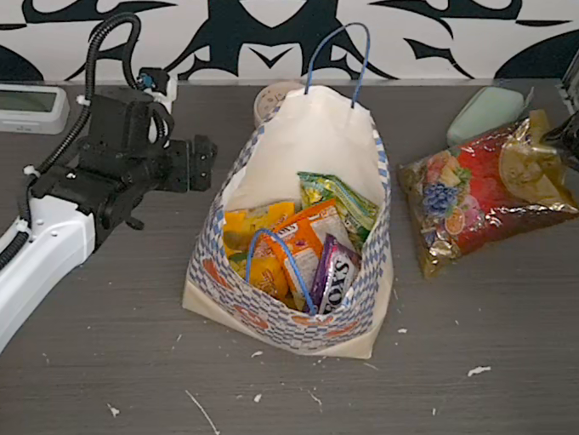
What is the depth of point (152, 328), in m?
0.93
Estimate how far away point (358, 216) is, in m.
0.93
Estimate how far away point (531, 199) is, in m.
0.91
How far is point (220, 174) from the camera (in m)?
0.83
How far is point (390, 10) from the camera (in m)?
1.16
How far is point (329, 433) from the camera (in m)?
0.84
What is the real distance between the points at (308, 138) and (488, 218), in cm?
28.1
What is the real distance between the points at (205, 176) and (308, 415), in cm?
35.4
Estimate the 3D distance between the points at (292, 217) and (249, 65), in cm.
42.5
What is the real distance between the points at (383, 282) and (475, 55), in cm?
56.9
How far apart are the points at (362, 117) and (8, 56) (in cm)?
72.5
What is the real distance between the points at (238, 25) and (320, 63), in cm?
18.5
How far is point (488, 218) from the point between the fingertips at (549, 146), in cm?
15.7
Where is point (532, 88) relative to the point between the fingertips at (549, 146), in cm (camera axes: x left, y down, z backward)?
-7.9, -10.9, -23.3
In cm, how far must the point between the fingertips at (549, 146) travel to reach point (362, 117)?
32.1
